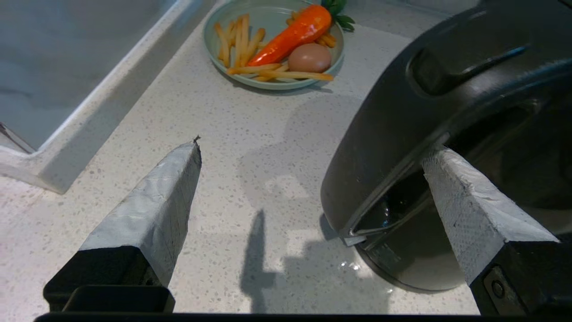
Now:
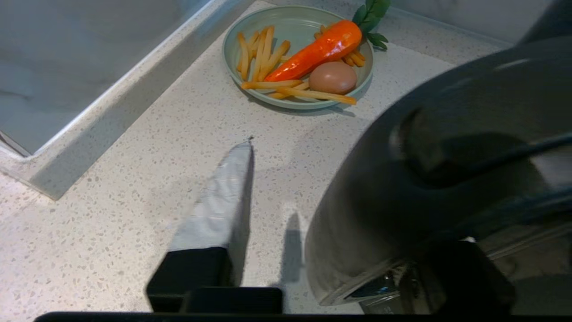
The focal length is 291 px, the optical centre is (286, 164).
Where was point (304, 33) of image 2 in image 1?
[276, 20]
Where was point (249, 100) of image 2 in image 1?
[234, 85]
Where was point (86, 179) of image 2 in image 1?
[88, 172]
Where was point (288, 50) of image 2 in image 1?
[264, 37]
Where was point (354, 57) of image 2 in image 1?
[325, 38]
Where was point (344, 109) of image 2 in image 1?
[322, 87]
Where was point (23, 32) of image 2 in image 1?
[21, 30]
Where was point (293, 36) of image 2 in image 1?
[267, 23]
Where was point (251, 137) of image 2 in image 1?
[241, 119]
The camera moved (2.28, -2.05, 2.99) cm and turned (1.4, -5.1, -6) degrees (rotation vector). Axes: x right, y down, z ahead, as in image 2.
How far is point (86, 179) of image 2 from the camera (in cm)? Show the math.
Match in image 1: (88, 172)
Lens distortion: small
Corrected for the turn = (88, 172) rotated by (-1.4, 5.1, 6) degrees = (124, 160)
Parallax in x = 124 - 86 = 38 px
Pixels from centre = 124 - 286 = -162 px
Depth = (focal length * move right - pixels from centre * move ahead) / parallax = (291 * 2.28 - (-162) * 2.99) / 38 = (663.48 - (-484.38)) / 38 = 1147.86 / 38 = 30.2 cm
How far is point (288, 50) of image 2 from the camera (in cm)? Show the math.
Match in image 1: (264, 37)
Lens distortion: small
Corrected for the turn = (264, 37) rotated by (-1.4, 5.1, 6) degrees = (303, 45)
Parallax in x = 303 - 288 = 15 px
Pixels from centre = 303 - 286 = 17 px
Depth = (focal length * move right - pixels from centre * move ahead) / parallax = (291 * 2.28 - 17 * 2.99) / 15 = (663.48 - 50.83) / 15 = 612.65 / 15 = 40.8 cm
